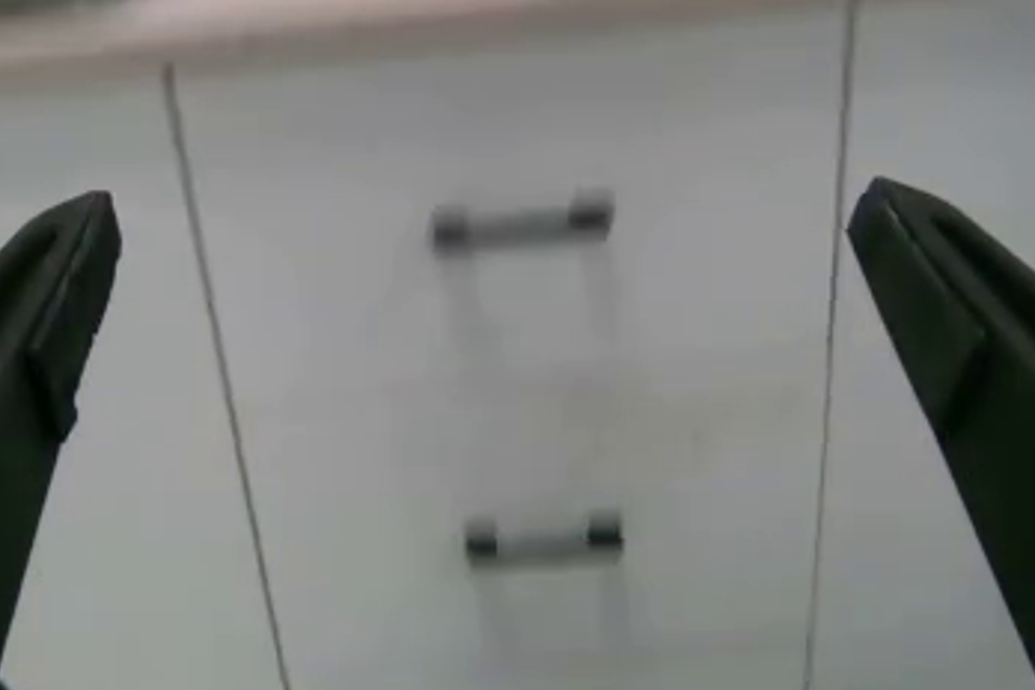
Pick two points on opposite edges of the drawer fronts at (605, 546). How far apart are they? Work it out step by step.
Actual span ≈ 36.7 cm
Edges: (272, 571), (812, 532)
Span in the image = √((812 - 272)² + (571 - 532)²) = 541 px
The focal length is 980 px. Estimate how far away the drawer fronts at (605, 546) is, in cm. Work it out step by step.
Distance = focal length × actual span / span in the image = 980 × 36.7 / 541 = 66.5 cm
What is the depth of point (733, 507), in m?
0.649
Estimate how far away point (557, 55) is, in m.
0.531
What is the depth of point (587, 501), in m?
0.641
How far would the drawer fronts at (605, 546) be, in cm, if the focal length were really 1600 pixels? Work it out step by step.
Distance = focal length × actual span / span in the image = 1600 × 36.7 / 541 = 108.5 cm
